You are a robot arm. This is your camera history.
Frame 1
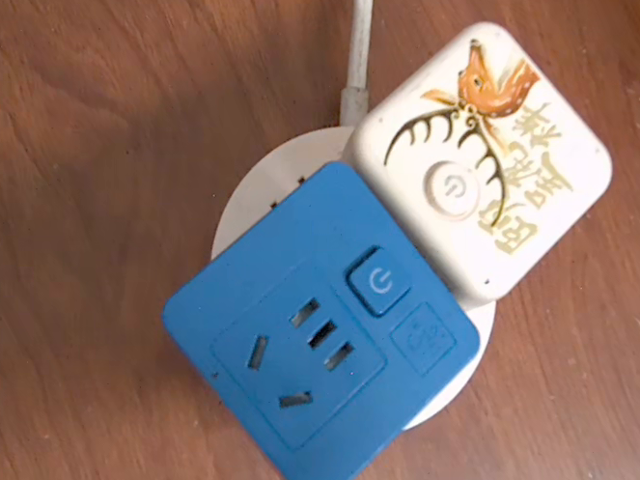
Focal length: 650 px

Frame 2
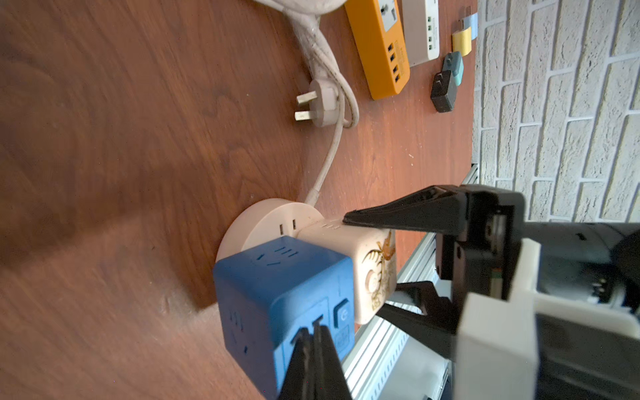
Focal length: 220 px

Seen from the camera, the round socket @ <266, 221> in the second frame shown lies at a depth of 15.7 cm.
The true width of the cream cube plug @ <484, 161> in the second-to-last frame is 5.7 cm.
